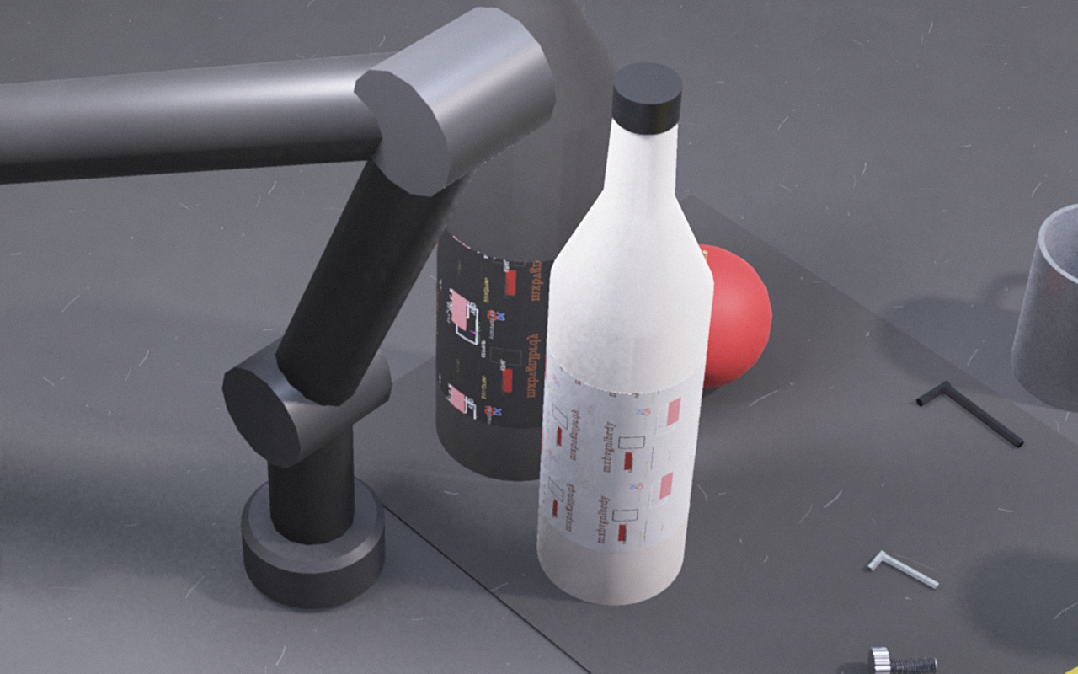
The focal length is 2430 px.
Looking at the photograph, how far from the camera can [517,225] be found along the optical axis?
1.169 meters

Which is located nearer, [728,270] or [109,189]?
[728,270]

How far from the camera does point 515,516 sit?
127.2 centimetres

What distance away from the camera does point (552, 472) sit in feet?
3.908

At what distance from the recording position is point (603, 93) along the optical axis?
1145mm

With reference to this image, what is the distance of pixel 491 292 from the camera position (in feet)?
3.945

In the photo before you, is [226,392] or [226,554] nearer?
[226,392]

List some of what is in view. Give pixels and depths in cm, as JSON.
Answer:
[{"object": "hex key", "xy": [901, 568], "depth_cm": 125.1}]

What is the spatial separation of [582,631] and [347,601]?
0.391 ft

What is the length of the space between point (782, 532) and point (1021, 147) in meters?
0.374

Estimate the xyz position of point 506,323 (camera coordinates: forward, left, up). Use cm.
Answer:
(121.4, 1.6, 0.7)

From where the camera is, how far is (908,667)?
1.192 m

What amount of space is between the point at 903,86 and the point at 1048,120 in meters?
0.094

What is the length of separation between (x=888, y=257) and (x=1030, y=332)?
126mm

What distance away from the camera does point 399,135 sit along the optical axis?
948 mm

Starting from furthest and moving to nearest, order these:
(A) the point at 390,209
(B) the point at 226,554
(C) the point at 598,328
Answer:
(B) the point at 226,554 > (C) the point at 598,328 > (A) the point at 390,209

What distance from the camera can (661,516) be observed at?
1.195m

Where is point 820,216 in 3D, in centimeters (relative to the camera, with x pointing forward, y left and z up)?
(146.3, -17.0, 7.3)
